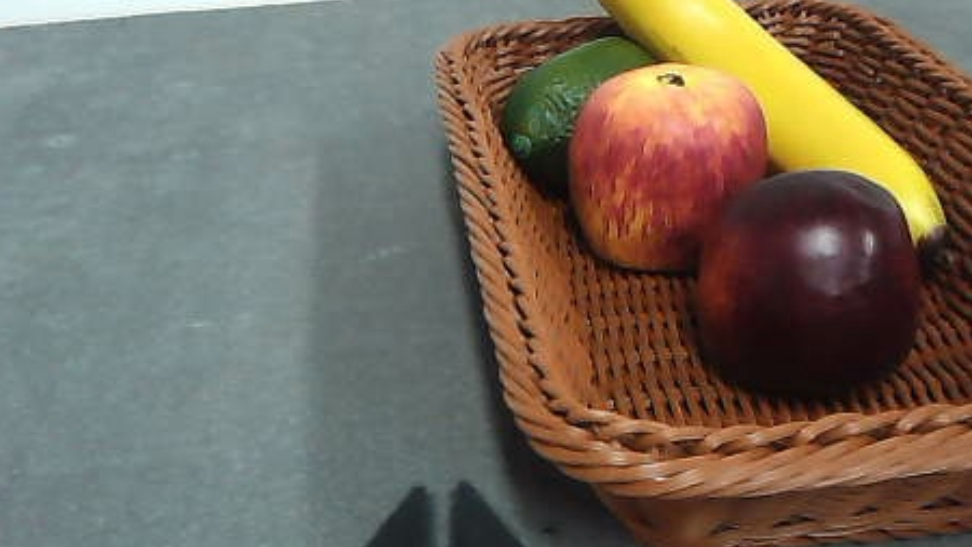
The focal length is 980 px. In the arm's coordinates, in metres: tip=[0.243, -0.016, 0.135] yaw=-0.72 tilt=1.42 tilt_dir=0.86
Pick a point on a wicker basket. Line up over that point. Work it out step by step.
Wicker basket: pixel (774, 459)
Spot straight below the gripper: below the picture
Error right in the picture ≈ 0.065 m
Error up in the picture ≈ 0.070 m
Picture right, in the arm's axes = (cos(yaw), sin(yaw)) = (cos(-0.72), sin(-0.72)) = (0.752, -0.659)
Picture up, in the arm's axes = (-sin(yaw), cos(yaw)) = (0.659, 0.752)
Move = error right × picture right + error up × picture up = 0.065 × (0.752, -0.659) + 0.070 × (0.659, 0.752) = (0.095, 0.010) m
Target = tip + move = (0.243, -0.016) + (0.095, 0.010) = (0.338, -0.006) m
Length of the move = √(0.095² + 0.010²) = 0.096 m
Lined up before the move (within 0.02 m)? 0.096 ≥ 0.02, so no
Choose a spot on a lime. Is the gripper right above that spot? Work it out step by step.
Lime: pixel (569, 102)
Spot straight below the gripper: below the picture
Error right in the picture ≈ 0.046 m
Error up in the picture ≈ 0.277 m
Picture right, in the arm's axes = (cos(yaw), sin(yaw)) = (cos(-0.72), sin(-0.72)) = (0.752, -0.659)
Picture up, in the arm's axes = (-sin(yaw), cos(yaw)) = (0.659, 0.752)
Move = error right × picture right + error up × picture up = 0.046 × (0.752, -0.659) + 0.277 × (0.659, 0.752) = (0.217, 0.178) m
Target = tip + move = (0.243, -0.016) + (0.217, 0.178) = (0.460, 0.162) m
Length of the move = √(0.217² + 0.178²) = 0.281 m
Lined up (within 0.02 m)? 0.281 ≥ 0.02, so no
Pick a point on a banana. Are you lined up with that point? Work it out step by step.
Banana: pixel (741, 57)
Spot straight below the gripper: below the picture
Error right in the picture ≈ 0.115 m
Error up in the picture ≈ 0.289 m
Picture right, in the arm's axes = (cos(yaw), sin(yaw)) = (cos(-0.72), sin(-0.72)) = (0.752, -0.659)
Picture up, in the arm's axes = (-sin(yaw), cos(yaw)) = (0.659, 0.752)
Move = error right × picture right + error up × picture up = 0.115 × (0.752, -0.659) + 0.289 × (0.659, 0.752) = (0.277, 0.142) m
Target = tip + move = (0.243, -0.016) + (0.277, 0.142) = (0.520, 0.126) m
Length of the move = √(0.277² + 0.142²) = 0.311 m
Lined up (within 0.02 m)? 0.311 ≥ 0.02, so no
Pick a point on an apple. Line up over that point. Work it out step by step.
Apple: pixel (666, 161)
Spot straight below the gripper: below the picture
Error right in the picture ≈ 0.070 m
Error up in the picture ≈ 0.208 m
Picture right, in the arm's axes = (cos(yaw), sin(yaw)) = (cos(-0.72), sin(-0.72)) = (0.752, -0.659)
Picture up, in the arm's axes = (-sin(yaw), cos(yaw)) = (0.659, 0.752)
Move = error right × picture right + error up × picture up = 0.070 × (0.752, -0.659) + 0.208 × (0.659, 0.752) = (0.190, 0.110) m
Target = tip + move = (0.243, -0.016) + (0.190, 0.110) = (0.433, 0.094) m
Length of the move = √(0.190² + 0.110²) = 0.220 m
Lined up before the move (within 0.02 m)? 0.220 ≥ 0.02, so no
